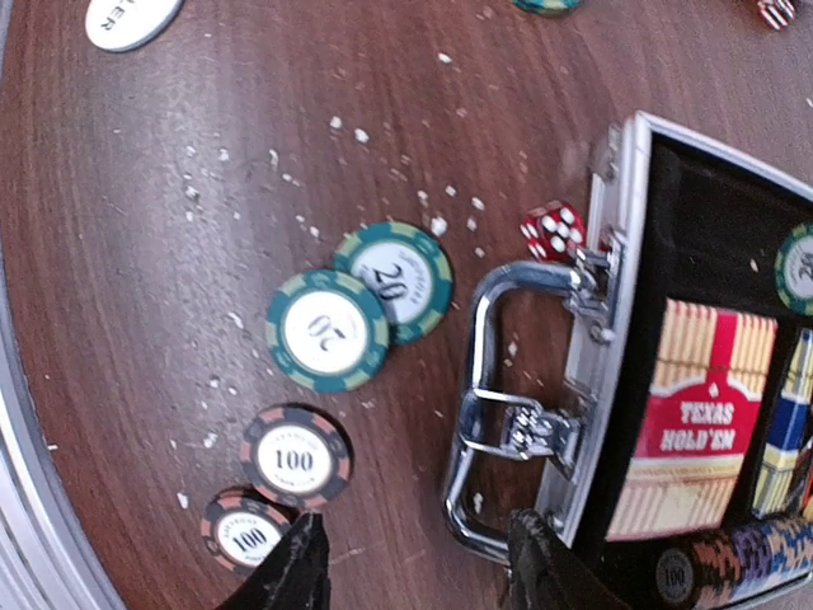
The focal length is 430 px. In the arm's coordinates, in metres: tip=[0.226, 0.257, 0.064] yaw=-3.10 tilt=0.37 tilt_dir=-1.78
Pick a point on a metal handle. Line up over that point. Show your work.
Metal handle: at (485, 381)
Where the gripper would land: (403, 448)
Gap right in the picture ≈ 0.026 m
Gap up in the picture ≈ 0.026 m
Picture right, in the arm's axes = (cos(yaw), sin(yaw)) = (cos(-3.10), sin(-3.10)) = (-0.999, -0.042)
Picture up, in the arm's axes = (-sin(yaw), cos(yaw)) = (0.042, -0.999)
Move = gap right * picture right + gap up * picture up = 0.026 * (-0.999, -0.042) + 0.026 * (0.042, -0.999) = (-0.025, -0.027) m
Target = tip + move = (0.226, 0.257) + (-0.025, -0.027) = (0.201, 0.230) m
Distance to move = sqrt((-0.025)^2 + (-0.027)^2) = 0.037 m
Already lined up (within 0.02 m)? 0.037 >= 0.02, so no
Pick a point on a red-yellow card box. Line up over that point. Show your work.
Red-yellow card box: at (694, 433)
Where the gripper would land: (403, 448)
Gap right in the picture ≈ 0.104 m
Gap up in the picture ≈ 0.003 m
Picture right, in the arm's axes = (cos(yaw), sin(yaw)) = (cos(-3.10), sin(-3.10)) = (-0.999, -0.042)
Picture up, in the arm's axes = (-sin(yaw), cos(yaw)) = (0.042, -0.999)
Move = gap right * picture right + gap up * picture up = 0.104 * (-0.999, -0.042) + 0.003 * (0.042, -0.999) = (-0.104, -0.007) m
Target = tip + move = (0.226, 0.257) + (-0.104, -0.007) = (0.122, 0.250) m
Distance to move = sqrt((-0.104)^2 + (-0.007)^2) = 0.104 m
Already lined up (within 0.02 m)? 0.104 >= 0.02, so no
